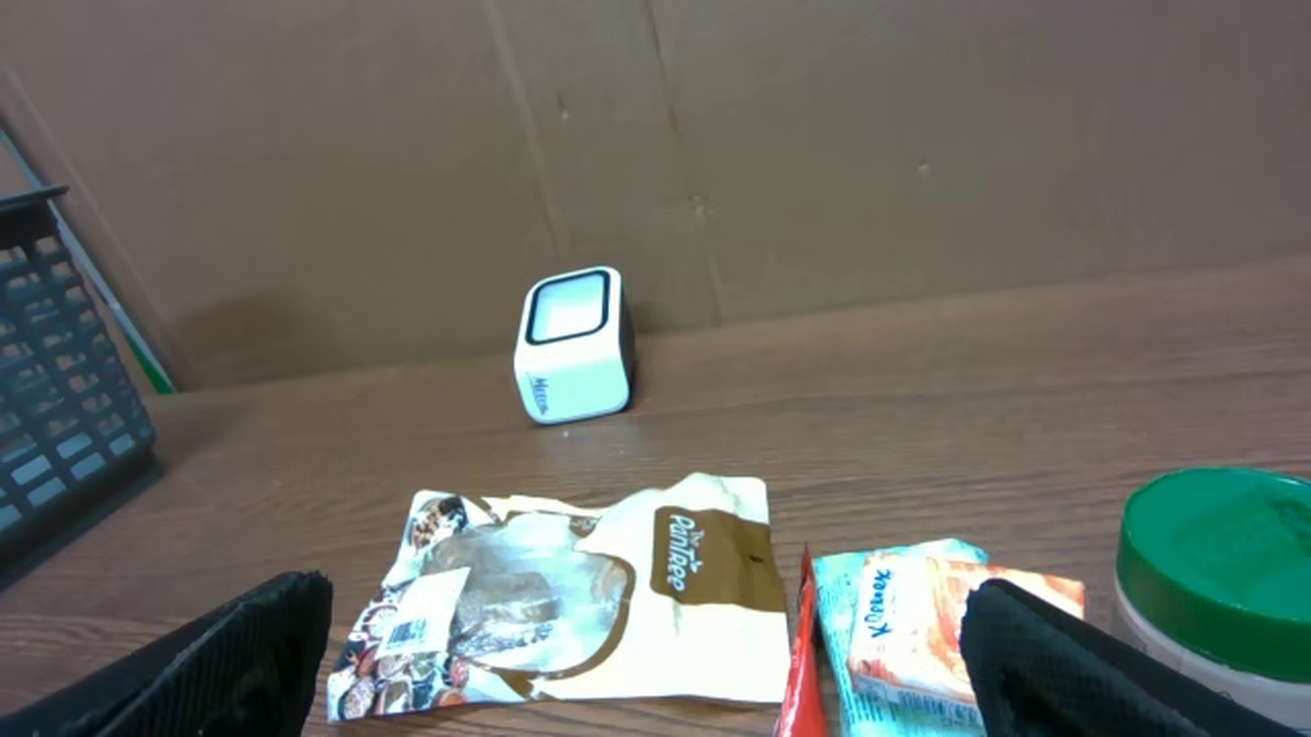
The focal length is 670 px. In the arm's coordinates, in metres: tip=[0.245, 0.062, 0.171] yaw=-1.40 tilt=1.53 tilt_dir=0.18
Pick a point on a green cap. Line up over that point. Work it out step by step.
Green cap: at (1213, 566)
Going straight down, the gripper lands: below the picture
Gap right in the picture: about 0.143 m
Gap up in the picture: about 0.077 m
Picture right, in the arm's axes = (cos(yaw), sin(yaw)) = (cos(-1.40), sin(-1.40)) = (0.170, -0.985)
Picture up, in the arm's axes = (-sin(yaw), cos(yaw)) = (0.985, 0.170)
Move = gap right * picture right + gap up * picture up = 0.143 * (0.170, -0.985) + 0.077 * (0.985, 0.170) = (0.100, -0.128) m
New position = tip + move = (0.245, 0.062) + (0.100, -0.128) = (0.345, -0.066) m
Distance to move = sqrt(0.100^2 + (-0.128)^2) = 0.162 m
Lined up before the move (within 0.02 m)? 0.162 >= 0.02, so no
